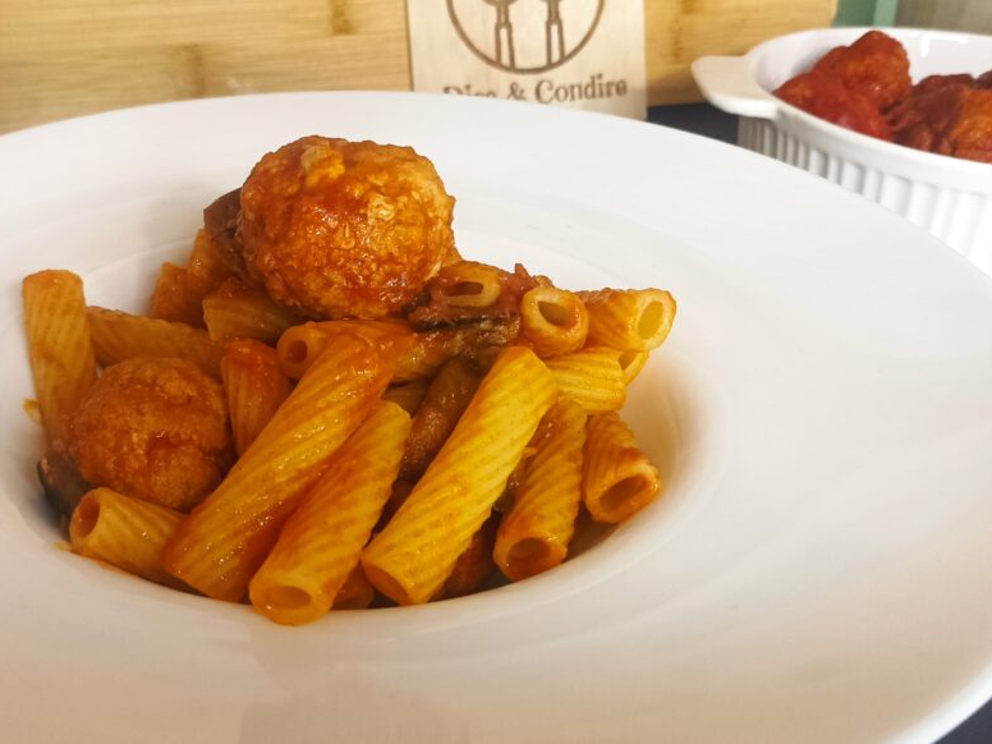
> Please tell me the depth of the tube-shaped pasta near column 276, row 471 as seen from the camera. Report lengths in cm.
It's roughly 28.5 cm from the lens.
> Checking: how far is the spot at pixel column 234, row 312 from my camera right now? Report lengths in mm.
The depth is 320 mm.
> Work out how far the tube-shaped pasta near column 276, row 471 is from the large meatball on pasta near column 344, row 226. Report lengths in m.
Around 0.046 m.
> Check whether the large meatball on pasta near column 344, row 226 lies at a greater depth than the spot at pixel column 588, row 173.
no
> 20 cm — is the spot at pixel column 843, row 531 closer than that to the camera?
no
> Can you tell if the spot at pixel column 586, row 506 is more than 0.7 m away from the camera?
no
